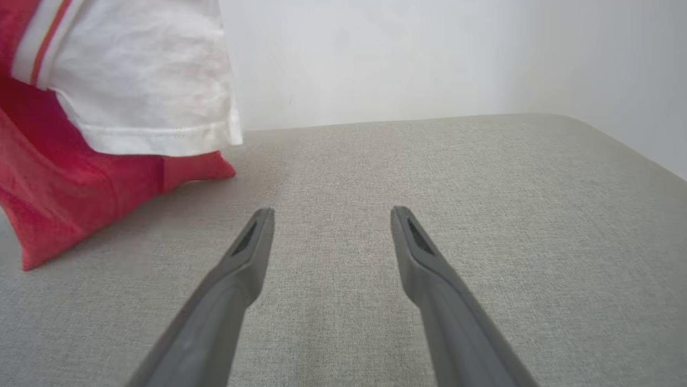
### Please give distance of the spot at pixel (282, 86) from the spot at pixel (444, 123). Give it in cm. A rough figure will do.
36 cm.

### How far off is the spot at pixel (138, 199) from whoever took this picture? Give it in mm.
278 mm.

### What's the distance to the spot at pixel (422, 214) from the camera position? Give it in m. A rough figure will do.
0.26 m.

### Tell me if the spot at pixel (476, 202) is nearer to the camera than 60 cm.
Yes.

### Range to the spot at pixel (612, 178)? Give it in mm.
288 mm.

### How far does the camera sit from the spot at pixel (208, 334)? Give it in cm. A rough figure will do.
6 cm.

